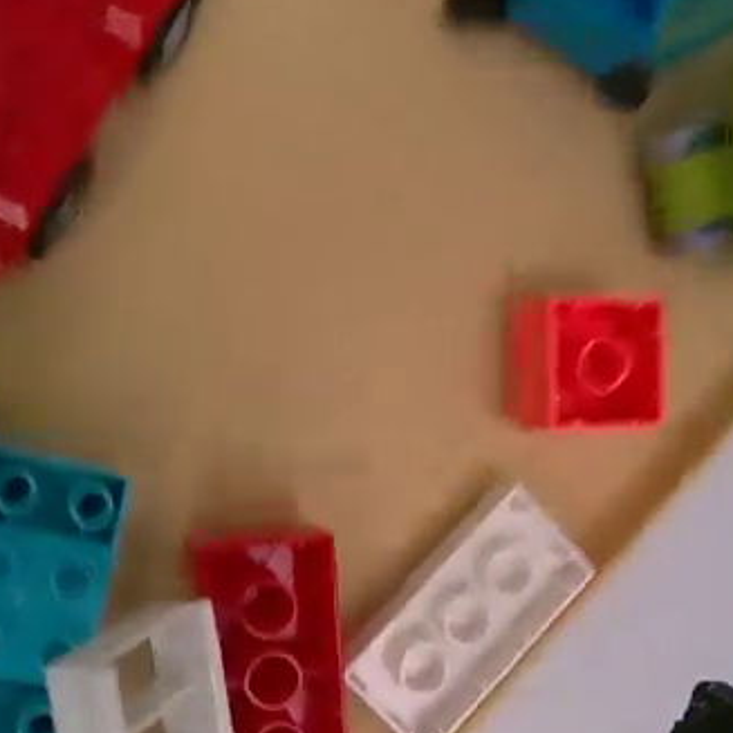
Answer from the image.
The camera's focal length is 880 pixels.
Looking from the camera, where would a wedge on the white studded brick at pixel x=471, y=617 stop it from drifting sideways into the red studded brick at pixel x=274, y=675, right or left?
left
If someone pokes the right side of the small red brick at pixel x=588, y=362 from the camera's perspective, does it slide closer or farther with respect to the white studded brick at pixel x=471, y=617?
closer
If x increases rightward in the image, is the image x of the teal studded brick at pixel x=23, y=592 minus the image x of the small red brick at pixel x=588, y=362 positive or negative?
negative
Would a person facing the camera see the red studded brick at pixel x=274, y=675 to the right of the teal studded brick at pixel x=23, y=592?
no
